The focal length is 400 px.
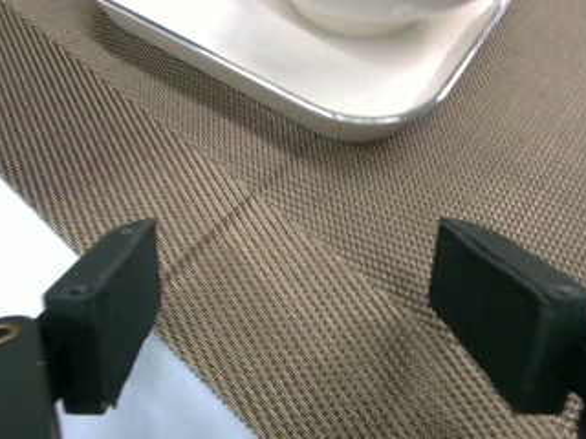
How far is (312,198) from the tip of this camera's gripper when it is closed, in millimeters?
21

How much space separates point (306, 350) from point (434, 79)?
105 millimetres

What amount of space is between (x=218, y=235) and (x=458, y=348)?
0.243 ft

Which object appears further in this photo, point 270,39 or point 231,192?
point 270,39

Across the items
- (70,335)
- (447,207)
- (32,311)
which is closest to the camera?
(70,335)

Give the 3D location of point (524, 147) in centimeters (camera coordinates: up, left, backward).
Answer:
(2.5, -7.9, -14.3)

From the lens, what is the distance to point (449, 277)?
0.288ft

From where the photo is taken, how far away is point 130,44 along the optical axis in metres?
0.154

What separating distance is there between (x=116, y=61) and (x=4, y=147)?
52 millimetres

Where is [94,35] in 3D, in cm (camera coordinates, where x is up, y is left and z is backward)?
(7.5, 8.1, -15.6)

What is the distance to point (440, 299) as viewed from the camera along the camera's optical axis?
0.099 metres

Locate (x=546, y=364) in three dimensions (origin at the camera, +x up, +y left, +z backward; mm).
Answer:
(-24, -41, -67)

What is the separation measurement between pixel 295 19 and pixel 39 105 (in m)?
0.104

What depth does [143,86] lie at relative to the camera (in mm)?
145

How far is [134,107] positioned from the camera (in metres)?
0.140

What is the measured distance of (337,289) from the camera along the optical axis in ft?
0.377

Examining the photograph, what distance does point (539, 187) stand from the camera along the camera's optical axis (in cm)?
13.5

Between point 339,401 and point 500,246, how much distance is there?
5.5 cm

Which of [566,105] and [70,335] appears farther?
[566,105]

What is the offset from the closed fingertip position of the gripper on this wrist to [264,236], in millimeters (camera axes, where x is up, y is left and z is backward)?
(1, 9, -8)

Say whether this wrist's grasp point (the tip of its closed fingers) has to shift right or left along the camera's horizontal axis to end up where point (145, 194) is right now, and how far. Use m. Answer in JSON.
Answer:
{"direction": "left", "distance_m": 0.048}

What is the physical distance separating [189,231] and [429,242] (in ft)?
0.239

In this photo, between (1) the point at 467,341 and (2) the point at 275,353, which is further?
(2) the point at 275,353

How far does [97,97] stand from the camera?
0.464ft

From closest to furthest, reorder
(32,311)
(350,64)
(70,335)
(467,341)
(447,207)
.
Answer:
(70,335)
(467,341)
(32,311)
(447,207)
(350,64)

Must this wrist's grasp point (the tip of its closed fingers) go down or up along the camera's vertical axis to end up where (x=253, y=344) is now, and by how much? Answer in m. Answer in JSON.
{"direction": "down", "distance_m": 0.027}

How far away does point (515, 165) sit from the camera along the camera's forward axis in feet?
0.456
